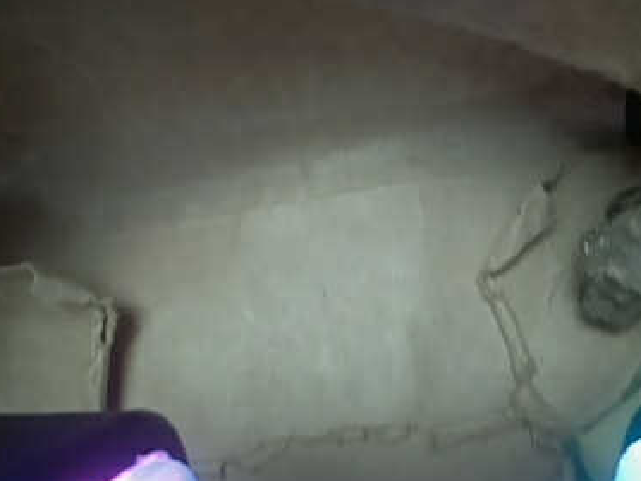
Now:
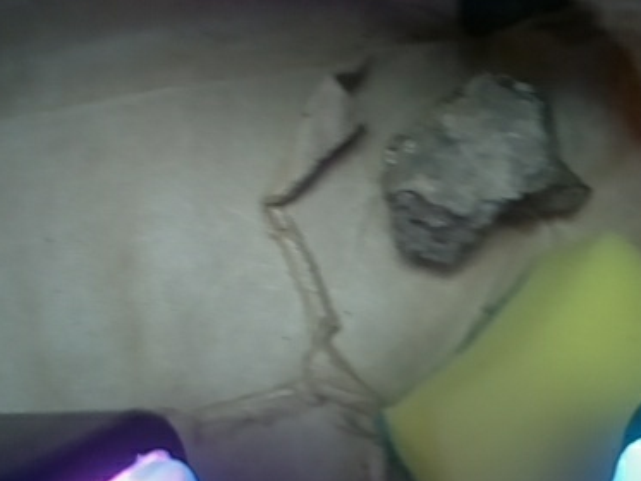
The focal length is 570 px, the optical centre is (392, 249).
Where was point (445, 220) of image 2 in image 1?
[628, 296]
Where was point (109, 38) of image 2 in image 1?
[367, 147]
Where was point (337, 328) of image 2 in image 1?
[534, 371]
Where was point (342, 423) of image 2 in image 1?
[540, 443]
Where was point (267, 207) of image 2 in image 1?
[484, 276]
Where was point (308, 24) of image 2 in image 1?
[510, 137]
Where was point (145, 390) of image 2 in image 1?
[394, 409]
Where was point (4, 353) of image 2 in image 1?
[292, 377]
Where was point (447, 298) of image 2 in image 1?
[616, 350]
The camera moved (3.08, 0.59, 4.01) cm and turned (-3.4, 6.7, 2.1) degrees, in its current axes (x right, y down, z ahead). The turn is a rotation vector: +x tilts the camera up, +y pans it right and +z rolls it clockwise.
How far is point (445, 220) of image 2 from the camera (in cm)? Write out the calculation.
Match in image 1: (628, 296)
Lens distortion: small
With the camera's turn undone = (628, 296) rotated by (3.4, -6.7, -2.1) degrees = (554, 254)
Shift in x = 554 - 445 = 109 px
Pixels from centre = 554 - 392 = 162 px
Depth = (focal length × move right - pixels from centre × move ahead) / shift = (570 × 3.08 - 162 × 4.01) / 109 = (1755.6 - 649.62) / 109 = 1105.98 / 109 = 10.1 cm
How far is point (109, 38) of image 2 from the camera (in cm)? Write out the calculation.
Match in image 1: (367, 147)
Lens distortion: too large to triangulate
Estimated depth ≈ 11.1 cm
